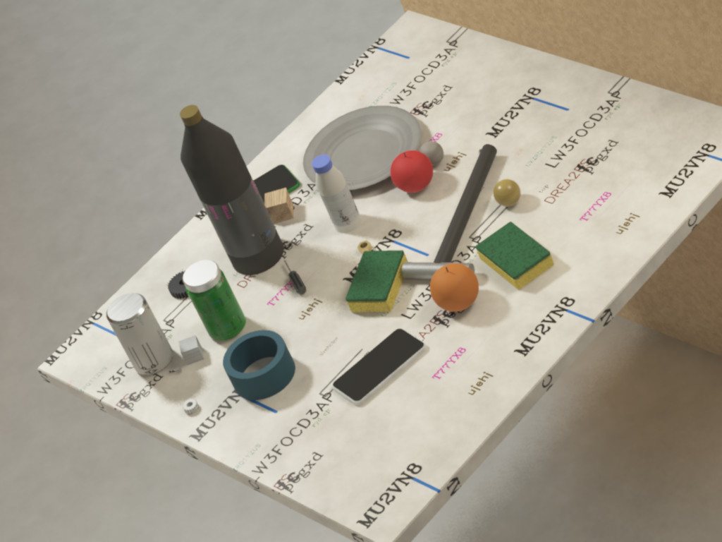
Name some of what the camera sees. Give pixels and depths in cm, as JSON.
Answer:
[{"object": "jar", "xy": [213, 300], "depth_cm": 364.3}, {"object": "hammer", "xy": [456, 221], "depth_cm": 369.4}]

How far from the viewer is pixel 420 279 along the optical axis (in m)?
3.652

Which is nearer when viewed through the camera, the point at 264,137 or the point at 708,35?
the point at 708,35

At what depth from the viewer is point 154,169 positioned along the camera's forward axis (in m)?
5.191

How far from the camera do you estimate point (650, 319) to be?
434.9cm

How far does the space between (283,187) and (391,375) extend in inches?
20.42

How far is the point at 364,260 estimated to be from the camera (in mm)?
3689

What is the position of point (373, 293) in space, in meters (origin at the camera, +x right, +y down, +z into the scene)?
(0.019, 0.035, 3.628)

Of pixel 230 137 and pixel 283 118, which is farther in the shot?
pixel 283 118

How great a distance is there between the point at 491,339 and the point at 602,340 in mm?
904

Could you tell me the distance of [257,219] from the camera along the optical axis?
3.736 metres

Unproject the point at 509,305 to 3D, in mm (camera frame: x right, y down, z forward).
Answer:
(221, 52, 3559)

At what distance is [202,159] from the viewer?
11.946ft

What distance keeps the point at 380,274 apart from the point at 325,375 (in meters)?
0.189

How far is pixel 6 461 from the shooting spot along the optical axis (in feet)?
15.314

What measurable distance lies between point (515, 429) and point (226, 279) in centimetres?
84.3

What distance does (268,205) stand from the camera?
3850mm
